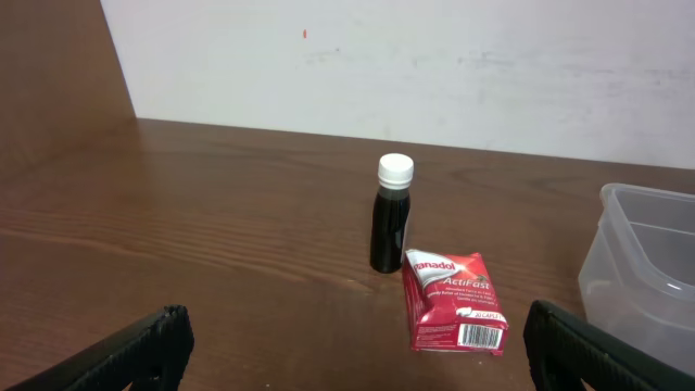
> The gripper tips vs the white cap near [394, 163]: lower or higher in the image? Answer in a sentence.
The gripper tips are lower in the image.
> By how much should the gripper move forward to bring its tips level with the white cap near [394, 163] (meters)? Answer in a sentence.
The remaining forward travel before the fingers are even with the white cap near [394, 163] is 0.212 meters.
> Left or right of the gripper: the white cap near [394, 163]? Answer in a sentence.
Measured against the claw, the white cap near [394, 163] lies right.
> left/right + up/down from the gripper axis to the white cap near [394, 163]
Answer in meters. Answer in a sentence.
In the end effector's frame, pointing the fingers straight at the white cap near [394, 163] calls for a shift of 0.038 meters right and 0.035 meters down.
